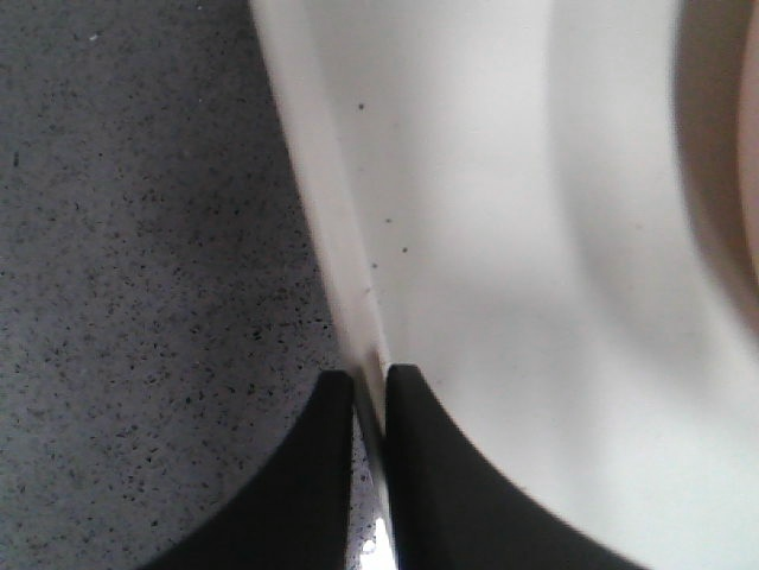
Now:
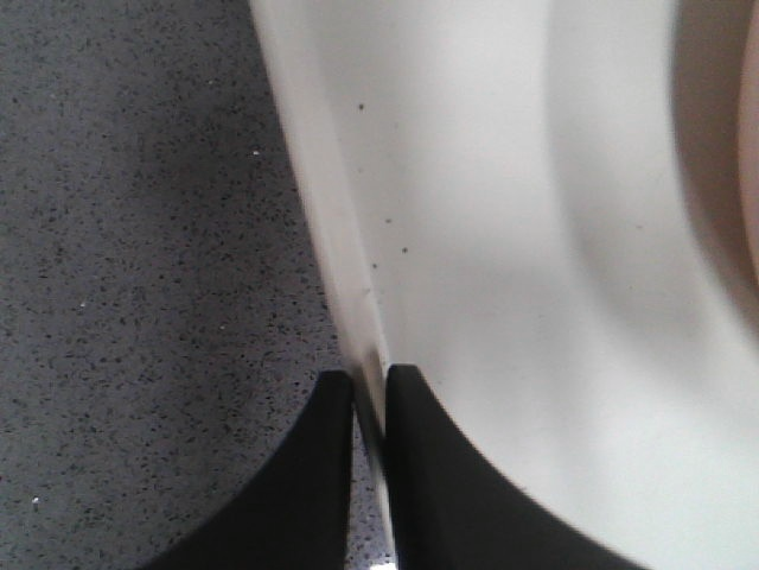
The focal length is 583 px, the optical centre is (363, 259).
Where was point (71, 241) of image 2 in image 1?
out of view
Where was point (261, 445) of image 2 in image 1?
[235, 117]
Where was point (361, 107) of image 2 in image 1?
moved
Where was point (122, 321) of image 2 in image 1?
out of view
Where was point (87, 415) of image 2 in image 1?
[68, 81]
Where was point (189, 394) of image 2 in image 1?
[167, 68]
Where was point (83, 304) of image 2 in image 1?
out of view
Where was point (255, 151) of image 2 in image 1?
out of view
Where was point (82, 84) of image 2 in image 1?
out of view
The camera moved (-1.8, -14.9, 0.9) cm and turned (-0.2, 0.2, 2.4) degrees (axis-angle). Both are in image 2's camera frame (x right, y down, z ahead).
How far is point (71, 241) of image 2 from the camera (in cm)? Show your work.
In image 1: out of view, so can't triangulate
Depth by eye ≈ 27.5 cm
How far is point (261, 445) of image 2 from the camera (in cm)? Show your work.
In image 1: (235, 117)
Lens distortion: small
Corrected for the turn = (235, 117) rotated by (0.2, -0.2, -2.4) degrees = (227, 120)
Shift in y = 120 − 445 = -325 px
Pixels from centre = 120 − 259 = -139 px
Depth = (focal length × move down − pixels from centre × move ahead) ÷ shift = (583 × (-14.9) − (-139) × 0.9) ÷ (-325) = (-8686.7 − (-125.1)) ÷ (-325) = -8561.6 ÷ (-325) = 26.3 cm
